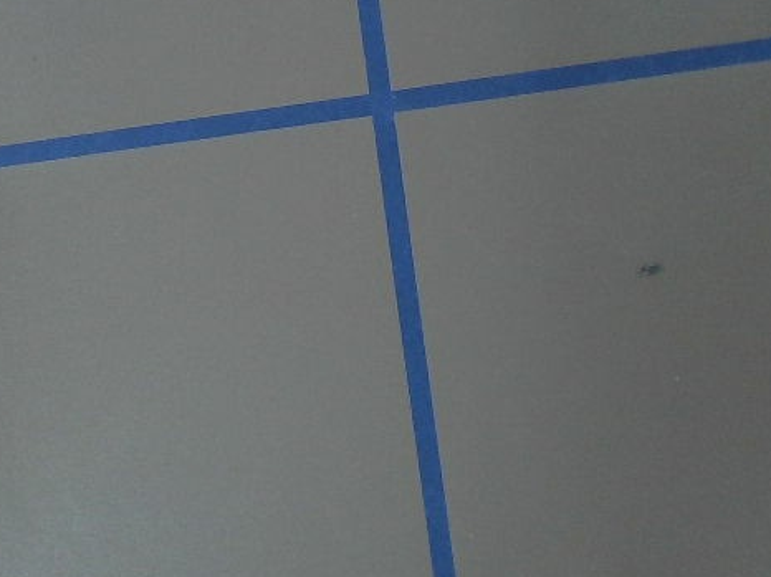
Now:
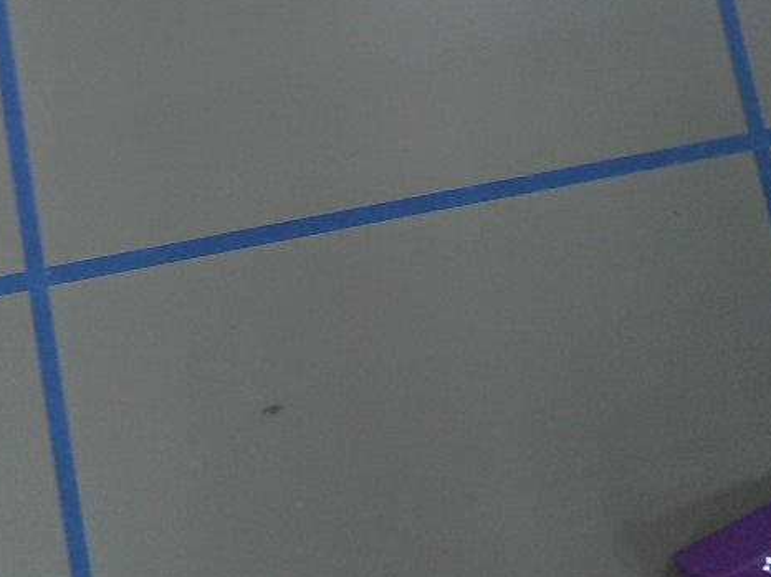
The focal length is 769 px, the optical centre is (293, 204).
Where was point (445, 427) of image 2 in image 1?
out of view
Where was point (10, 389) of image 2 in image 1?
[351, 226]
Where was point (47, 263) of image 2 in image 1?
[393, 87]
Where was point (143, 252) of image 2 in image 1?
[504, 79]
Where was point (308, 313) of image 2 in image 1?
[697, 158]
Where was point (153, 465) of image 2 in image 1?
[507, 319]
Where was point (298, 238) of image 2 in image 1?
[690, 70]
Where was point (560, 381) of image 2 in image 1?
out of view
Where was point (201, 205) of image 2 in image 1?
[574, 27]
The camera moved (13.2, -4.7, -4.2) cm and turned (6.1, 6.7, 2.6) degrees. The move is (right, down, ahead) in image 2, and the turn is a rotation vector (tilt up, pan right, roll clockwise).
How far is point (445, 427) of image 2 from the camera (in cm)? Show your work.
Match in image 1: out of view, so can't triangulate
Estimated depth ≈ 40.5 cm
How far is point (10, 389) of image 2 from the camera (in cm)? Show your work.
Match in image 1: (351, 226)
Lens distortion: small
Corrected for the turn = (351, 226) rotated by (-6.1, -6.7, -2.6) degrees = (264, 308)
Parallax in x = 264 − 10 = 254 px
Pixels from centre = 264 − 293 = -29 px
Depth = (focal length × move right − pixels from centre × move ahead) ÷ parallax = (769 × 13.2 − (-29) × (-4.2)) ÷ 254 = (10150.8 − 121.8) ÷ 254 = 10029 ÷ 254 = 39.5 cm
